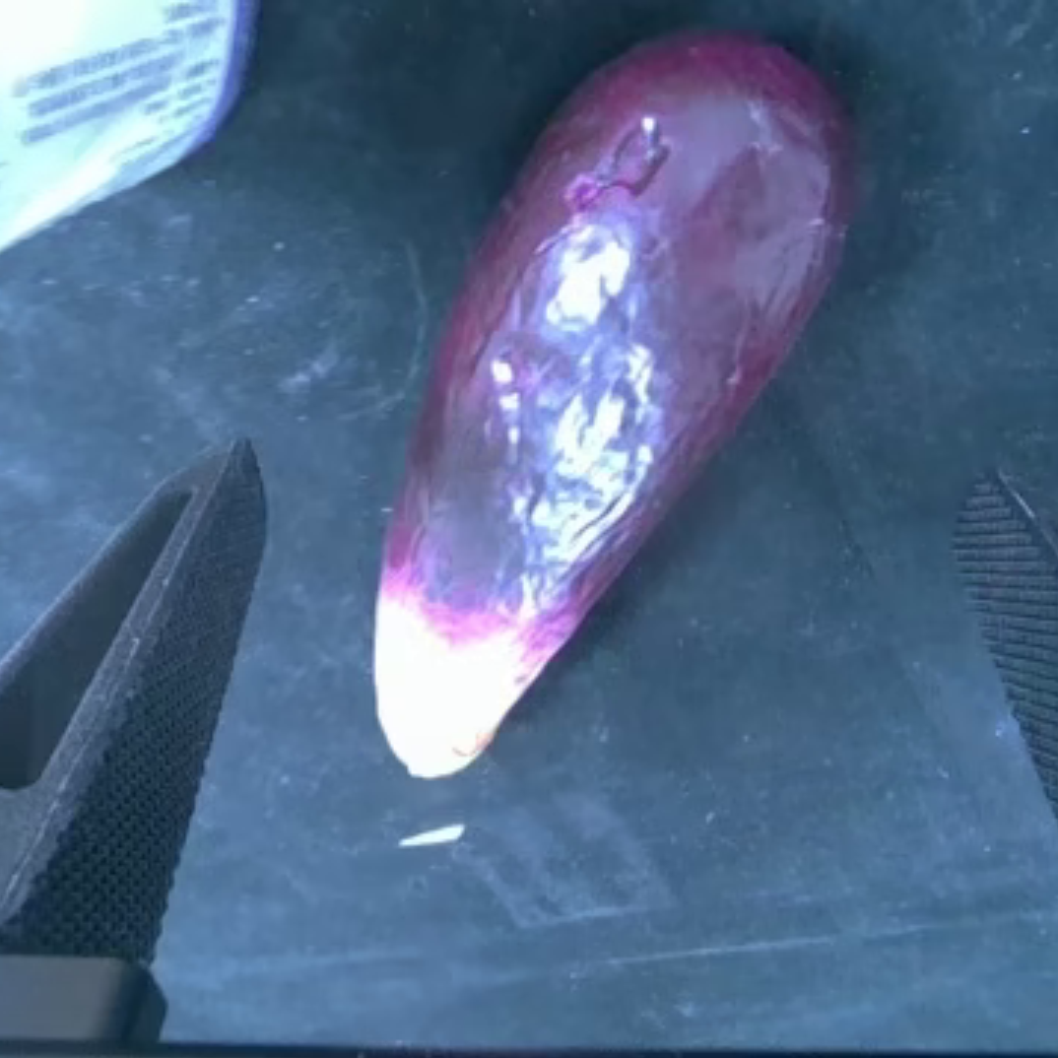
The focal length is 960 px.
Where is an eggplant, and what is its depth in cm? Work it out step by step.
Pixel: (592, 385)
Opposite edges: (449, 328), (699, 469)
Span in the image = √((699 - 449)² + (469 - 328)²) = 287 px
Physical span ≈ 4.0 cm
Distance from the camera = focal length × physical span / span in the image = 960 × 4.0 / 287 = 13.4 cm
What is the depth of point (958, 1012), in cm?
25.6
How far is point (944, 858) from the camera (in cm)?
22.1
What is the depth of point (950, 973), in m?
0.247
